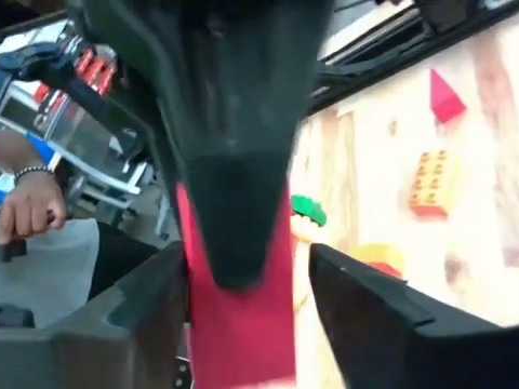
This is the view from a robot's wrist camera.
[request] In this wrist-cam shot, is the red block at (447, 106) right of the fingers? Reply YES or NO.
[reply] YES
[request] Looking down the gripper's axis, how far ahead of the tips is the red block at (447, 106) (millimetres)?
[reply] 294 millimetres
